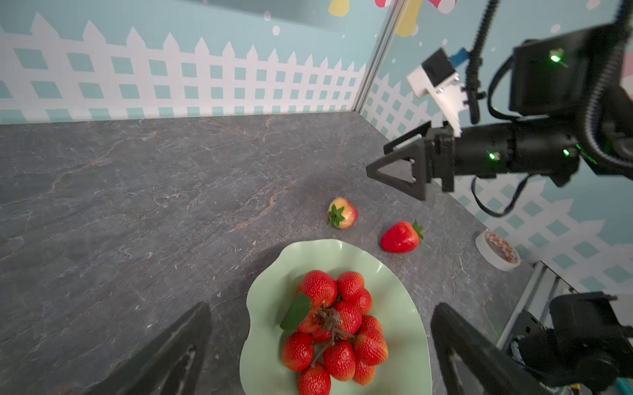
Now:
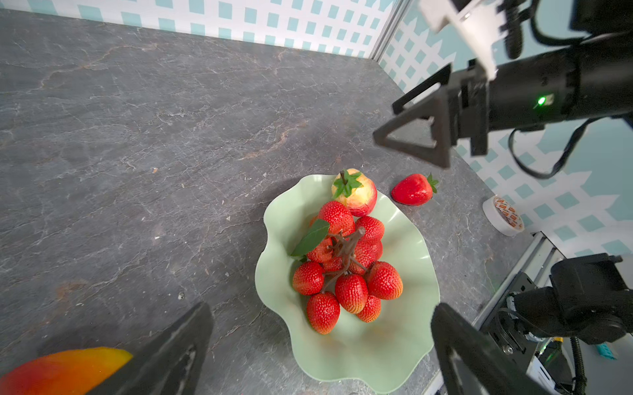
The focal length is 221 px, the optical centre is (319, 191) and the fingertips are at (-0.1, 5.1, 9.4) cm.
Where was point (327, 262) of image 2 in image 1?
[316, 331]
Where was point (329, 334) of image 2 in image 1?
out of view
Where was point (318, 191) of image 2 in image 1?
[302, 258]
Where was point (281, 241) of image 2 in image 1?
[267, 318]
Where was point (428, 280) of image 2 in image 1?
[418, 336]
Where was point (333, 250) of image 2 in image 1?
[319, 321]
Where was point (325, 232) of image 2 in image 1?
[308, 308]
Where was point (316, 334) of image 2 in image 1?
out of view
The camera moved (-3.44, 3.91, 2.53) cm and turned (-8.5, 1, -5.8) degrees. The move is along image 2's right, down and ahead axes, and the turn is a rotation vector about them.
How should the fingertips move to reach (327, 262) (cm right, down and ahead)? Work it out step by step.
Match in image 1: (316, 331)
Lens distortion: small
Without the rotation = (316, 331) rotated by (8.5, -1, 5.8) degrees = (301, 288)
Shift in x = 301 − 327 = -26 px
Pixels from centre = 301 − 319 = -18 px
Depth = (focal length × move right − pixels from centre × move ahead) ÷ shift = (221 × (-3.44) − (-18) × 2.53) ÷ (-26) = (-760.24 − (-45.54)) ÷ (-26) = -714.7 ÷ (-26) = 27.5 cm
Right of the camera ≈ 1.0 cm
Down from the camera ≈ 8.3 cm
From the fingertips = (right, down, depth) − fingertips = (1.0, 8.3, 27.5) − (-0.1, 5.1, 9.4) = (1.1, 3.2, 18.1) cm
Between the fingers? no
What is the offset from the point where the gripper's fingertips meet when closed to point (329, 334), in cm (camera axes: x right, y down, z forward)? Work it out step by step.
Match in image 1: out of view, so can't triangulate
Depth by eye ≈ 24.7 cm
Right of the camera ≈ 1.1 cm
Down from the camera ≈ 15.1 cm
From the fingertips = (right, down, depth) − fingertips = (1.1, 15.1, 24.7) − (-0.1, 5.1, 9.4) = (1.2, 10.0, 15.3) cm
Between the fingers? no
